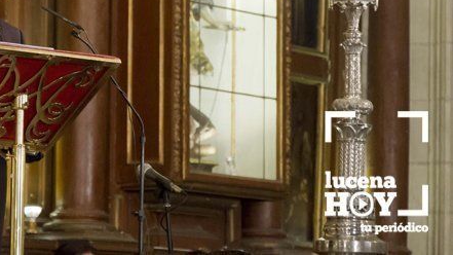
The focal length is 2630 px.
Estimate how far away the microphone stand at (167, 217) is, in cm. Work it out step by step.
Endpoints: (166, 188), (168, 254)
Physical size ≈ 24.4 cm
Apparent size = √((168 − 166)² + (254 − 188)²) = 66 px
Distance from the camera = focal length × physical size ÷ apparent size = 2630 × 24.4 ÷ 66 = 972.3 cm
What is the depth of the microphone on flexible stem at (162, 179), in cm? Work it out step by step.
Endpoints: (137, 166), (183, 192)
Physical size ≈ 19.7 cm
Apparent size = √((183 − 137)² + (192 − 166)²) = 53 px
Distance from the camera = focal length × physical size ÷ apparent size = 2630 × 19.7 ÷ 53 = 977.6 cm
